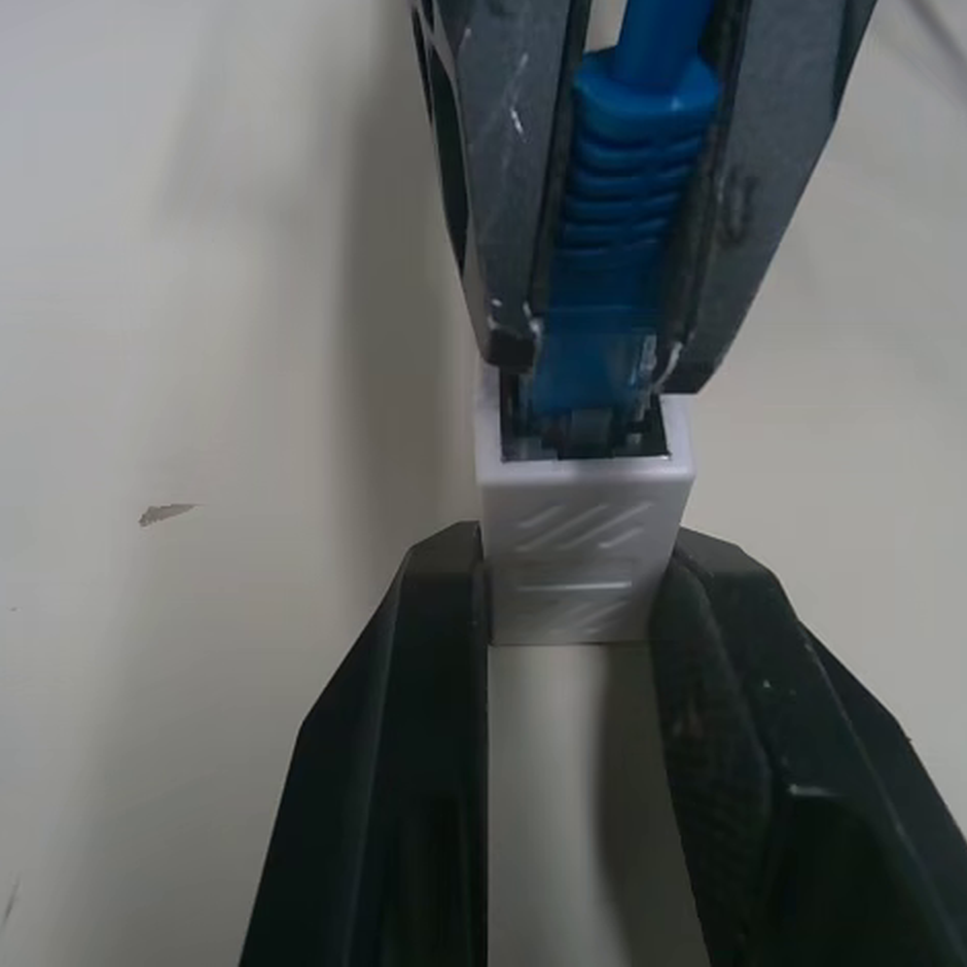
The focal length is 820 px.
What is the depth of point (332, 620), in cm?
9.9
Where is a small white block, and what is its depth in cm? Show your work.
Location: (579, 533)
Edges: (482, 505), (684, 505)
Apparent size = 684 - 482 = 202 px
True size ≈ 1.9 cm
Depth = focal length · true size / apparent size = 820 · 1.9 / 202 = 7.7 cm
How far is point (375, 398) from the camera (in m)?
0.119
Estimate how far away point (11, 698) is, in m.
0.093
